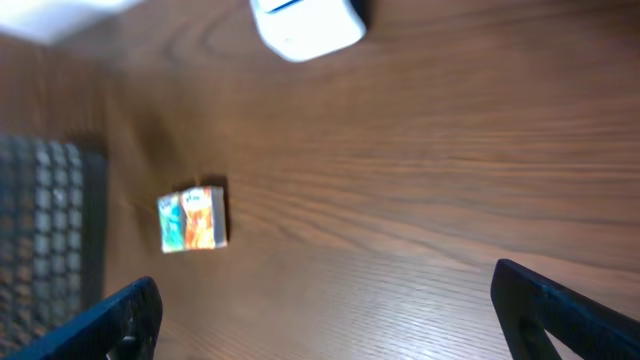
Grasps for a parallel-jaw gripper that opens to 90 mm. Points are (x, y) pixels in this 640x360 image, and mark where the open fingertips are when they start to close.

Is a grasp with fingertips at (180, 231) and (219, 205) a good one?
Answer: No

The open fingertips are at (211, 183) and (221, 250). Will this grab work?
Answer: Yes

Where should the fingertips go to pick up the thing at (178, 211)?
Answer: [[195, 186], [201, 252]]

